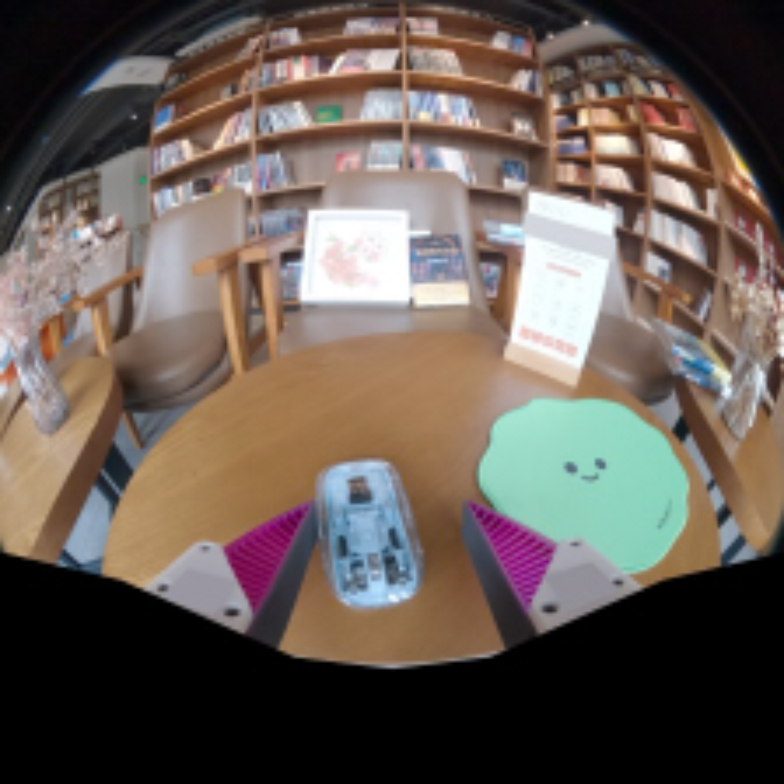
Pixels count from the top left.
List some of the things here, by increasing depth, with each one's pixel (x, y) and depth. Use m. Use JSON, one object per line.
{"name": "green mouse pad", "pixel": [600, 474], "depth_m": 0.223}
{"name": "white sign stand", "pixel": [568, 243], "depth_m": 0.272}
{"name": "brown leather chair", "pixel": [180, 348], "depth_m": 0.632}
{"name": "brown leather chair", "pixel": [621, 348], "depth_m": 0.656}
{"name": "dark blue book", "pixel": [439, 267], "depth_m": 0.790}
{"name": "white picture frame", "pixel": [351, 257], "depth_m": 0.792}
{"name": "brown leather chair", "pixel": [435, 201], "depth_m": 0.805}

